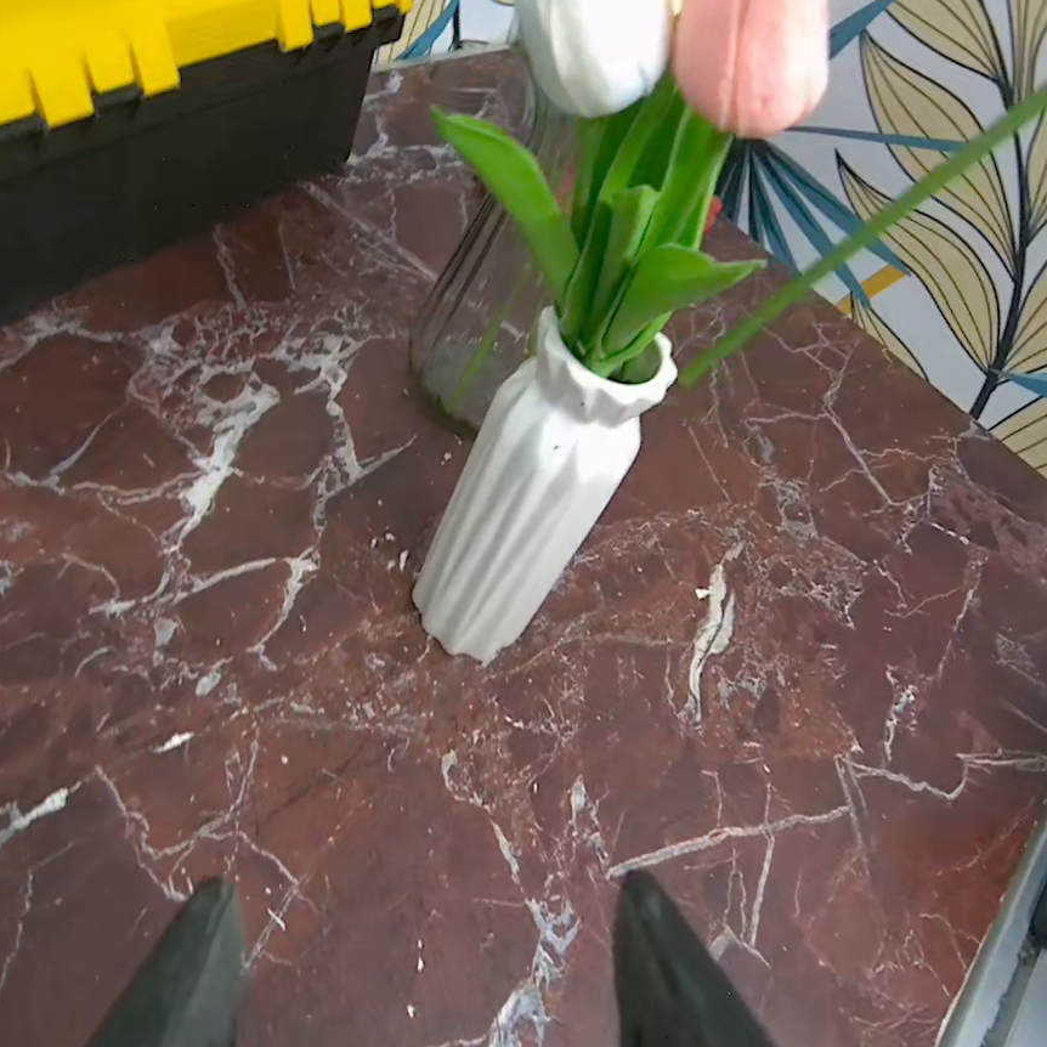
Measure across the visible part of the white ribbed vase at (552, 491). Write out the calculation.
Real span ≈ 5.6 cm
Opposite edges: (472, 450), (599, 516)
Apparent span = √((599 − 472)² + (516 − 450)²) = 143 px
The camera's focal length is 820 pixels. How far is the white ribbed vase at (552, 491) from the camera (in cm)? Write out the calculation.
Depth = focal length × real span / apparent span = 820 × 5.6 / 143 = 32.1 cm
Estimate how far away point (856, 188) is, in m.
0.74
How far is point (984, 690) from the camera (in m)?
0.49
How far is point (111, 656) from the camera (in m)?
0.37
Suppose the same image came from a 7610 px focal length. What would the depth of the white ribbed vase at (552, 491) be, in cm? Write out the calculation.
Depth = focal length × real span / apparent span = 7610 × 5.6 / 143 = 298.0 cm
